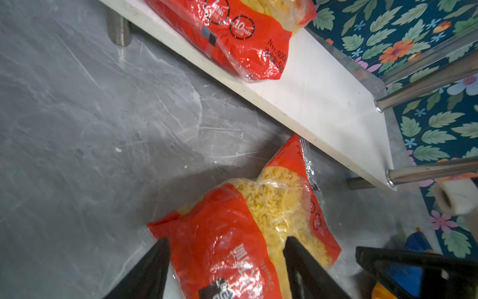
Which side should I shove the chrome leg at (118, 25) from, left or right, so it slides out of the frame across the more distant side edge?
Left
To extend this photo's scene beyond the gripper, continuing away from the chrome leg at (118, 25), should I add canvas on the right or left edge?
Right
